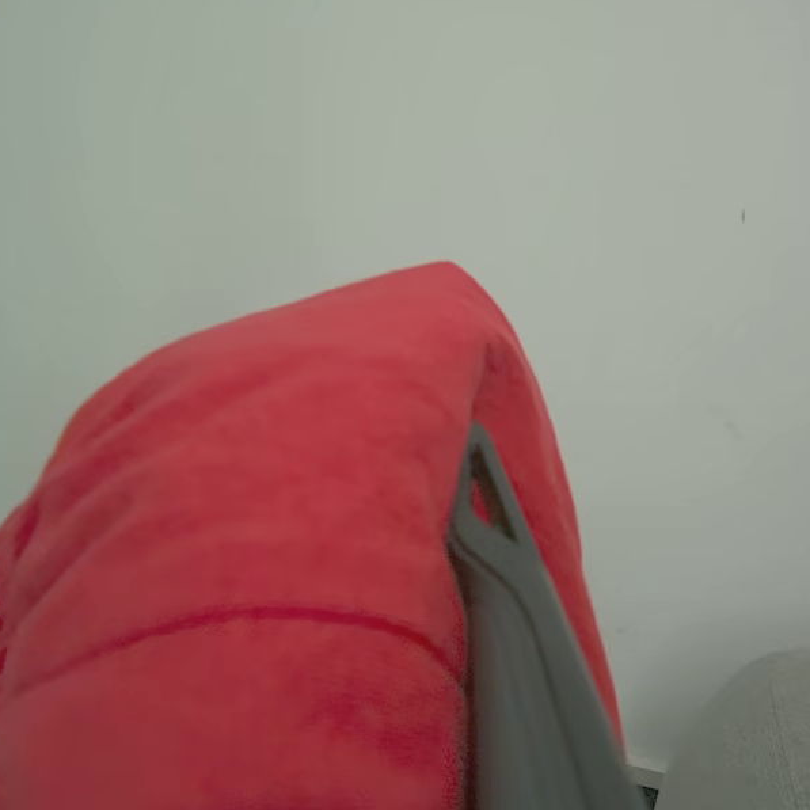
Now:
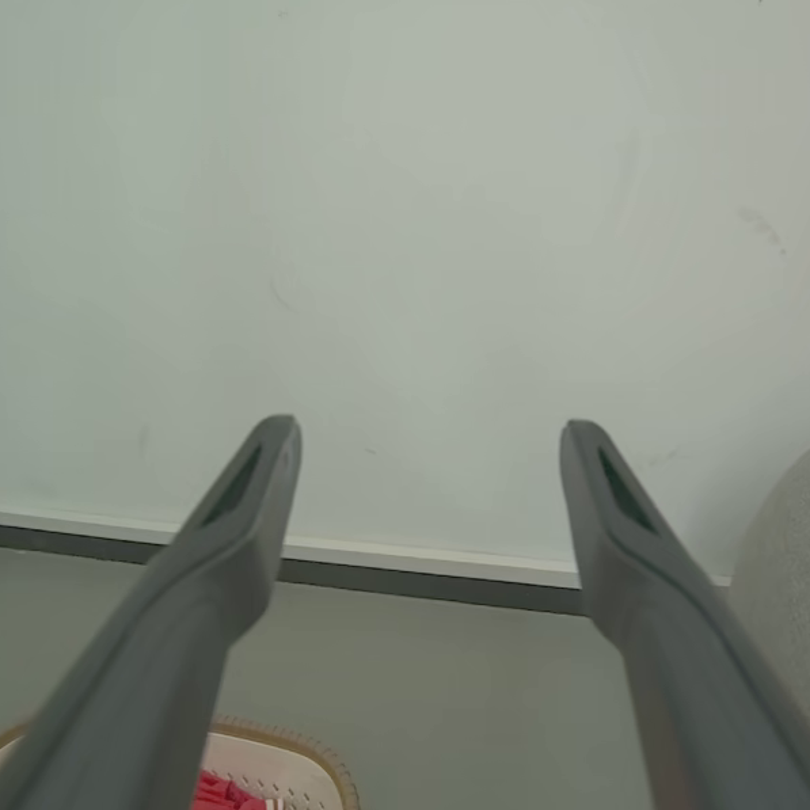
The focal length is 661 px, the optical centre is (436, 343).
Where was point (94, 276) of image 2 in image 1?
[73, 364]
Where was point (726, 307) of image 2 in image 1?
[687, 494]
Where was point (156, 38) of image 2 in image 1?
[172, 158]
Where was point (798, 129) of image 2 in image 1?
[770, 338]
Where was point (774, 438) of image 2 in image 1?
[723, 630]
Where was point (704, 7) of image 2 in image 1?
[691, 214]
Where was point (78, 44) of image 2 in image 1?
[97, 150]
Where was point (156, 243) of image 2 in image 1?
[139, 343]
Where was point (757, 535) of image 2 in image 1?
[690, 745]
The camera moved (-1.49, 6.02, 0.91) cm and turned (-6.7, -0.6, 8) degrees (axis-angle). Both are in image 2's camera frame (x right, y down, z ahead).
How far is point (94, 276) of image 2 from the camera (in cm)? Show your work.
Same point in image 1: (73, 364)
Lens distortion: small
Without the rotation = (73, 364) rotated by (6.7, 0.6, -8) degrees = (83, 337)
Parallax in y = 337 − 276 = 61 px
Pixels from centre = 337 − 343 = -6 px
Depth = (focal length × move down − pixels from centre × move ahead) / parallax = (661 × 6.02 − (-6) × 0.91) / 61 = (3979.22 − (-5.46)) / 61 = 3984.68 / 61 = 65.3 cm
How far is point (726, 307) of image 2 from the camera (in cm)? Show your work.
Same point in image 1: (687, 494)
Lens distortion: small
Without the rotation = (687, 494) rotated by (6.7, 0.6, -8) degrees = (704, 379)
Parallax in y = 379 − 307 = 72 px
Pixels from centre = 379 − 343 = 36 px
Depth = (focal length × move down − pixels from centre × move ahead) / parallax = (661 × 6.02 − 36 × 0.91) / 72 = (3979.22 − 32.76) / 72 = 3946.46 / 72 = 54.8 cm
